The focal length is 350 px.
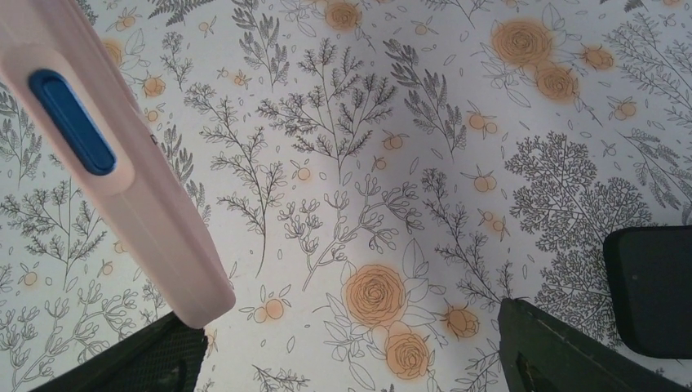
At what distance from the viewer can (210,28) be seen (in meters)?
0.289

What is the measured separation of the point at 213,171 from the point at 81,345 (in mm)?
142

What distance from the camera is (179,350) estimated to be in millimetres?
83

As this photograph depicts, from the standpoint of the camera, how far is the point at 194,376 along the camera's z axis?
0.090m

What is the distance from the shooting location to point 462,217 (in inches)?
9.26

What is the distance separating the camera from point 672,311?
204 millimetres

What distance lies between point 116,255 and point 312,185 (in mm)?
146

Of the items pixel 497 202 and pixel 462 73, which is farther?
pixel 462 73

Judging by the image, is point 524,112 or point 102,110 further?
point 524,112

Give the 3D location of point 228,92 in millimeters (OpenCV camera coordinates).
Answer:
(-92, -83, 272)

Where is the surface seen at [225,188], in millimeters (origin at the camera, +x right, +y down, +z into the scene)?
(-87, -8, 251)

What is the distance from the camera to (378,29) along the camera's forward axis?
0.915 feet

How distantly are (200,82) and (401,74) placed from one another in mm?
158

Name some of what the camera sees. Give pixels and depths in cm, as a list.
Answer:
- blue button (72,122): 6.1 cm

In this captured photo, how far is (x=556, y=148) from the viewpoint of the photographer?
0.244 m

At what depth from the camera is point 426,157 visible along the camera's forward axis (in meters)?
0.248

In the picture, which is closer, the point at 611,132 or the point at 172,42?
the point at 611,132

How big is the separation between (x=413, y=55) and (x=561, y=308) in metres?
0.204
